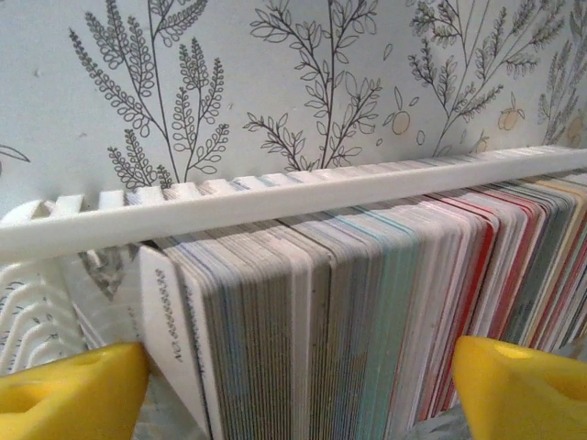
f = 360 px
fingertip approach offset of the white rack seen at (275, 206): 0.7 cm
the credit cards seen at (367, 312) left or right of hand: right
sideways offset of the white rack seen at (275, 206) from fingertips: left by 0.6 cm
